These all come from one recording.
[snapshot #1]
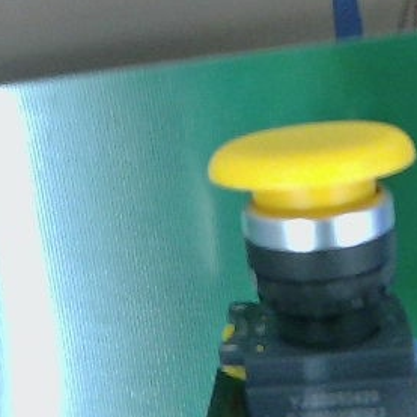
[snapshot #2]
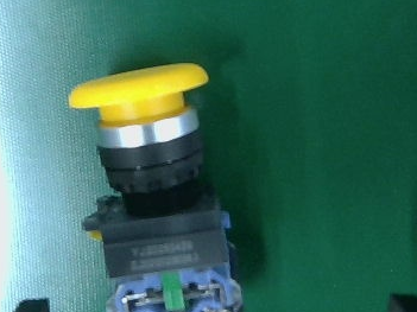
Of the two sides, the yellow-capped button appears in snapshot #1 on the right.
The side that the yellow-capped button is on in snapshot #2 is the left.
